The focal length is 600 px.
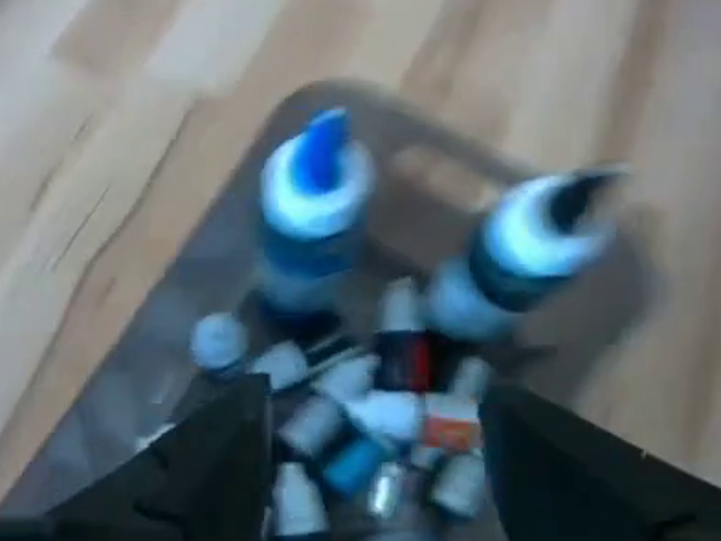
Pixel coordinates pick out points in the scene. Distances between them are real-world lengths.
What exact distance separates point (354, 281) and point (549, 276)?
10.5 centimetres

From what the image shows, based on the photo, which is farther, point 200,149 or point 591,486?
point 200,149

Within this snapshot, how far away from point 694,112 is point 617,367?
16.0 centimetres

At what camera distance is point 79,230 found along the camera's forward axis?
25.1 cm

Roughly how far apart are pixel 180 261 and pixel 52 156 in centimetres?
7.7

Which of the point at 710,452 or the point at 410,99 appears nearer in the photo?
the point at 710,452

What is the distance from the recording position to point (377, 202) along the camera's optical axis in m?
0.283

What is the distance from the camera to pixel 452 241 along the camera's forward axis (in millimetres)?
283

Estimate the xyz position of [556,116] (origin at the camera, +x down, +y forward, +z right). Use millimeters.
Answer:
(-80, 321, 102)

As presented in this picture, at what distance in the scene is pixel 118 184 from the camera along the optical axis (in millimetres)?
263

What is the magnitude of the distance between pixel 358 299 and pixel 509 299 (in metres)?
0.085

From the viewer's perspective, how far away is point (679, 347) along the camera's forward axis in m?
0.283

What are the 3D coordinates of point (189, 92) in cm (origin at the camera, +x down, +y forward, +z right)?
(-8.6, 28.7, -8.3)

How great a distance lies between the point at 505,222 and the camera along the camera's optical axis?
18.1cm

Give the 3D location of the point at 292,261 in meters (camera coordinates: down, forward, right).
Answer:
(-0.003, 0.185, -0.021)

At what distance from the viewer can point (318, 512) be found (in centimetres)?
21.6

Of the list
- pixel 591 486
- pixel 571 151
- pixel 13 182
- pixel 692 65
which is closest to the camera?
pixel 591 486

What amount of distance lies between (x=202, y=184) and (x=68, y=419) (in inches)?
4.57

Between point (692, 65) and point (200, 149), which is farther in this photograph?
point (692, 65)

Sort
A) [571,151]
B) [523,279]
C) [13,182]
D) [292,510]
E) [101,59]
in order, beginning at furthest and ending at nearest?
[571,151] > [101,59] > [13,182] > [292,510] > [523,279]

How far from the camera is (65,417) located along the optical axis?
22.2 centimetres

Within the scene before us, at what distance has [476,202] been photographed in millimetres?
293

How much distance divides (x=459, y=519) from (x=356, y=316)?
0.092 metres
